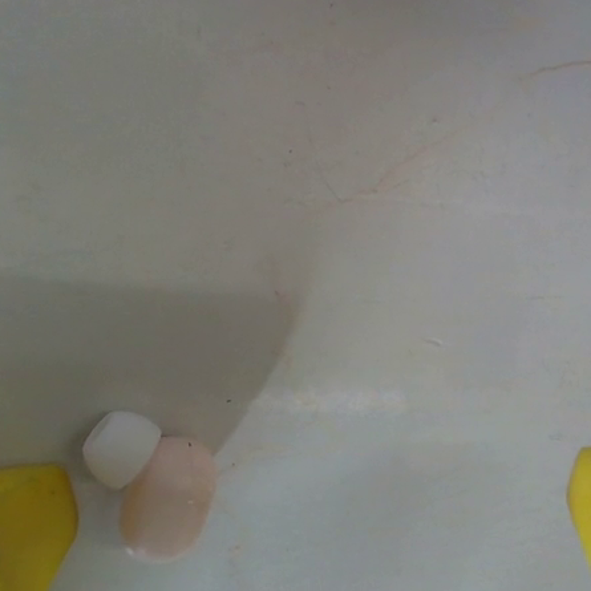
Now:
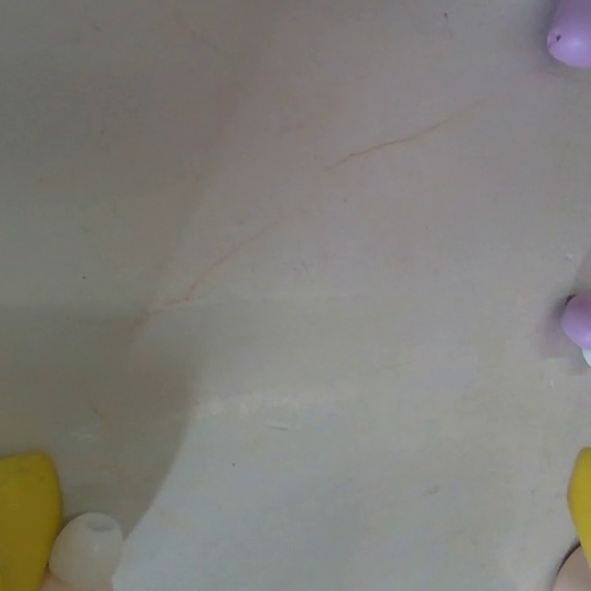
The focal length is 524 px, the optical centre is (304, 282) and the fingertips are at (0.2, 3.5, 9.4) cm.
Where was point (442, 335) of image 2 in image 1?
out of view
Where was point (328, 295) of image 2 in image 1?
[499, 211]
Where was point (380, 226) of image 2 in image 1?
[556, 147]
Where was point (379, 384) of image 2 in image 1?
[527, 314]
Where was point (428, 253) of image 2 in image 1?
out of view
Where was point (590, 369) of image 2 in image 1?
out of view
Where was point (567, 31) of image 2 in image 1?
out of view
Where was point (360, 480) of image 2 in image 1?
[494, 413]
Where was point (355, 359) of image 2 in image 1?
[511, 283]
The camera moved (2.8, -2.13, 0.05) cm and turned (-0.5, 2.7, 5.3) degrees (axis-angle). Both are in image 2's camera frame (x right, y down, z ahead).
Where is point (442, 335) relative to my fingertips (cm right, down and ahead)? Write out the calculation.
Match in image 1: out of view, so can't triangulate
Estimated depth ≈ 12.2 cm
Right of the camera = (x - centre x) * depth / focal length = (442 - 304) * 12.2 / 524 = 3.2 cm
Down from the camera = (y - centre y) * depth / focal length = (335 - 282) * 12.2 / 524 = 1.2 cm
From the fingertips = (right, down, depth) - fingertips = (3.2, 1.2, 12.2) - (0.2, 3.5, 9.4) = (3.0, -2.3, 2.8) cm
If I closed now, would that point be between the fingertips? no
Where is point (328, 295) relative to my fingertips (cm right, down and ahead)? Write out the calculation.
Match in image 1: (499, 211)
Lens distortion: small
Corrected for the turn = (499, 211) rotated by (0.5, -2.7, -5.3) degrees = (464, 191)
Parallax in x = 464 - 328 = 136 px
Pixels from centre = 464 - 304 = 160 px
Depth = (focal length * move right - pixels from centre * move ahead) / parallax = (524 * 2.8 - 160 * 0.05) / 136 = (1467.2 - 8) / 136 = 1459.2 / 136 = 10.7 cm
Right of the camera = (x - centre x) * depth / focal length = (328 - 304) * 10.7 / 524 = 0.5 cm
Down from the camera = (y - centre y) * depth / focal length = (295 - 282) * 10.7 / 524 = 0.3 cm
From the fingertips = (right, down, depth) - fingertips = (0.5, 0.3, 10.7) - (0.2, 3.5, 9.4) = (0.3, -3.2, 1.3) cm
If I closed now, would that point be between the fingertips? no
